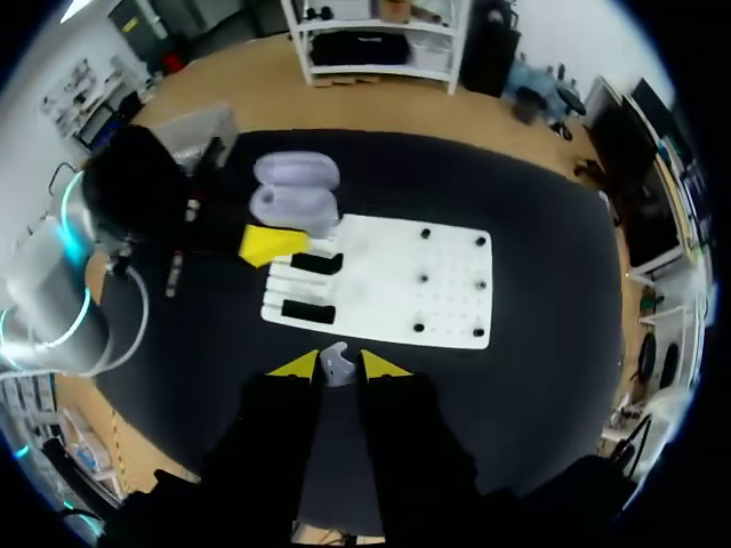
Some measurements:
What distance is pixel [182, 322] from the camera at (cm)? about 31.1 centimeters
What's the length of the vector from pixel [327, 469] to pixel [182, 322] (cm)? about 30.9 centimeters
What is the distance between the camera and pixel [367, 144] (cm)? about 37.2 centimeters
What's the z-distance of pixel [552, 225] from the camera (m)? about 0.301 meters
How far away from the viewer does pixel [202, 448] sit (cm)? about 24.7 centimeters
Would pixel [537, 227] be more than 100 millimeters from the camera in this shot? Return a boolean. true
